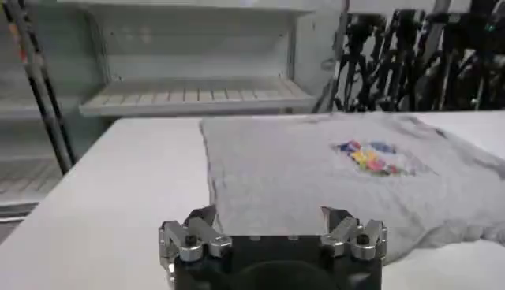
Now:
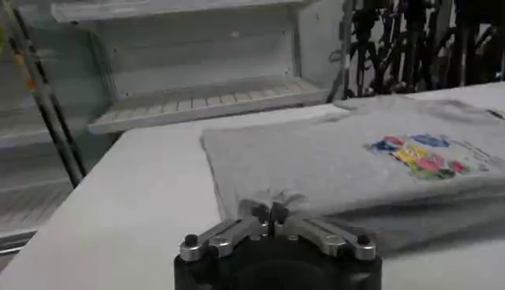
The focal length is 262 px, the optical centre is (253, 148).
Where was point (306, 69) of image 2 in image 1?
[299, 74]
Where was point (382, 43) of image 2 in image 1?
[371, 59]
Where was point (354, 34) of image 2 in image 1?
[347, 46]
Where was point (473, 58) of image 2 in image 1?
[455, 82]
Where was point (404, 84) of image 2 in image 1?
[389, 99]
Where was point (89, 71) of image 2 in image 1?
[84, 51]
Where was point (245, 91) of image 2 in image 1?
[237, 89]
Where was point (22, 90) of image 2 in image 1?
[12, 61]
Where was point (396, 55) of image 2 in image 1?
[384, 71]
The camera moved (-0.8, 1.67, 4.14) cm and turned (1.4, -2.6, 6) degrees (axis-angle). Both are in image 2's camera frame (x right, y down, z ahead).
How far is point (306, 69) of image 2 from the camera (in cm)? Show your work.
In image 1: (299, 74)
Lens distortion: small
With the camera's turn undone = (299, 74) rotated by (-1.4, 2.6, -6) degrees = (303, 75)
Parallax in y = 75 − 69 = 6 px, too small to triangulate
Depth ≈ 135.9 cm
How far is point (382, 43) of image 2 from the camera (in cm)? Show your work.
In image 1: (371, 59)
Lens distortion: small
With the camera's turn undone = (371, 59) rotated by (-1.4, 2.6, -6) degrees = (375, 52)
Parallax in y = 52 − 43 = 9 px, too small to triangulate
Depth ≈ 106.2 cm
